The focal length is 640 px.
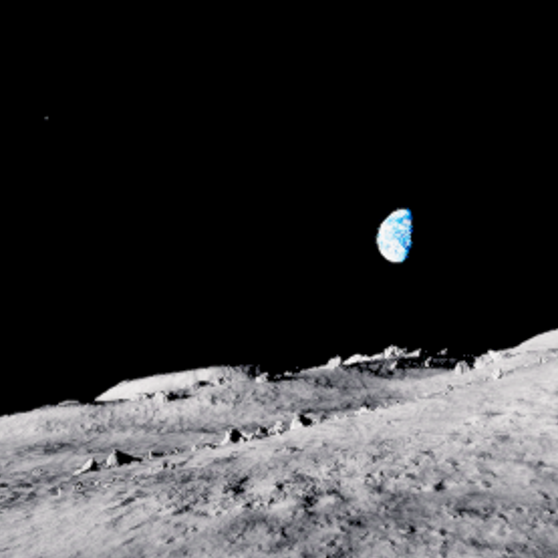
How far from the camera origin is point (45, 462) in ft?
252

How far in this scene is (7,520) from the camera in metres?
25.3

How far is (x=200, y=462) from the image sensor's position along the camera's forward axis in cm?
3524

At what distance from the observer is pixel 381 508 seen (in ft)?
49.8

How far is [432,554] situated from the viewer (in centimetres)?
1127

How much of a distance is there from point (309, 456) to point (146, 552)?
13.2m

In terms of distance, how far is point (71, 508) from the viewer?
2524cm

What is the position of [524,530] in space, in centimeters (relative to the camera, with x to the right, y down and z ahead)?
(476, 492, 1157)

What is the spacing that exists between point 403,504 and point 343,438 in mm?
16084

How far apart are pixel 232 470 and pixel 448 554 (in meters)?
17.9

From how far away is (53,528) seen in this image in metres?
20.6

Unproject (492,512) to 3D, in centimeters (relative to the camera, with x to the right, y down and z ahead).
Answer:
(463, 512, 1305)

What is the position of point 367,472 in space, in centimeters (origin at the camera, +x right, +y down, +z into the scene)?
(296, 649, 2039)

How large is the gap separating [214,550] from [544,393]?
725 inches

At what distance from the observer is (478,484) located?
15607 millimetres

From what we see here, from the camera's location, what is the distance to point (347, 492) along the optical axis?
58.7 ft
